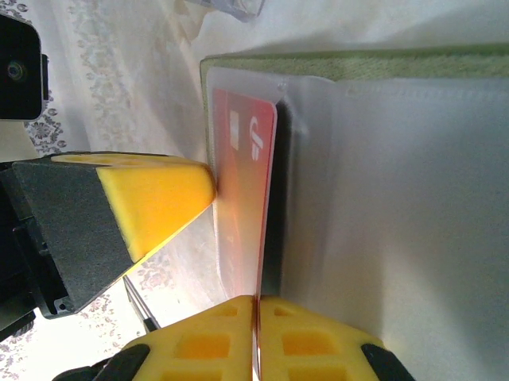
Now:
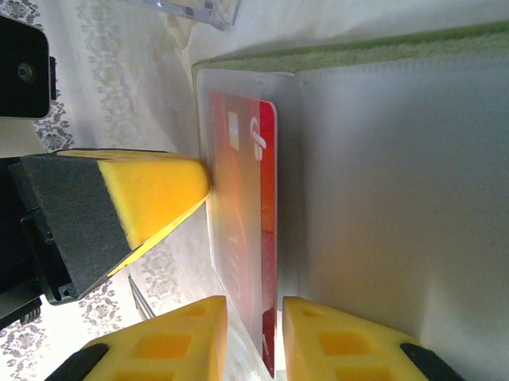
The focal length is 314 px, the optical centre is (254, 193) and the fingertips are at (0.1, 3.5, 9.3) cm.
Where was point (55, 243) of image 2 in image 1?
[50, 254]
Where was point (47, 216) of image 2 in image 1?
[41, 226]
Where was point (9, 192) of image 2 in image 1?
[1, 200]
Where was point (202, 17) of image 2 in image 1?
[220, 5]
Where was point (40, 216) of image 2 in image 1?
[33, 226]
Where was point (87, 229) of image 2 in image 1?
[85, 241]
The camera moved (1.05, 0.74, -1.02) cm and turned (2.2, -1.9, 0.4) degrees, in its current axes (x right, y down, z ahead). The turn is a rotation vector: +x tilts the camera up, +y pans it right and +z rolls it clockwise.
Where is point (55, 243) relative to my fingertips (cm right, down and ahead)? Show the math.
In image 1: (50, 254)
Lens distortion: small
With the camera's turn undone = (50, 254) rotated by (-2.2, 1.9, -0.4) degrees = (63, 267)
Parallax in y = 267 - 243 = 24 px
Pixels from centre = 267 - 193 = 74 px
Depth = (focal length × move down - pixels from centre × move ahead) / parallax = (314 × 0.74 - 74 × (-1.02)) / 24 = (232.36 - (-75.48)) / 24 = 307.84 / 24 = 12.8 cm
Right of the camera = (x - centre x) × depth / focal length = (55 - 254) × 12.8 / 314 = -8.1 cm
Down from the camera = (y - centre y) × depth / focal length = (243 - 193) × 12.8 / 314 = 2.0 cm
From the fingertips = (right, down, depth) - fingertips = (-8.1, 2.0, 12.8) - (0.1, 3.5, 9.3) = (-8.2, -1.5, 3.5) cm
Is that point where the fingertips would close? no
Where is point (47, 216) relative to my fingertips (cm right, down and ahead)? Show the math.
In image 1: (41, 226)
Lens distortion: small
With the camera's turn undone = (41, 226) rotated by (-2.2, 1.9, -0.4) degrees = (55, 239)
Parallax in y = 239 - 216 = 23 px
Pixels from centre = 239 - 193 = 46 px
Depth = (focal length × move down - pixels from centre × move ahead) / parallax = (314 × 0.74 - 46 × (-1.02)) / 23 = (232.36 - (-46.92)) / 23 = 279.28 / 23 = 12.1 cm
Right of the camera = (x - centre x) × depth / focal length = (47 - 254) × 12.1 / 314 = -8.0 cm
Down from the camera = (y - centre y) × depth / focal length = (216 - 193) × 12.1 / 314 = 0.9 cm
From the fingertips = (right, down, depth) - fingertips = (-8.0, 0.9, 12.1) - (0.1, 3.5, 9.3) = (-8.1, -2.6, 2.8) cm
Is that point where the fingertips would close? no
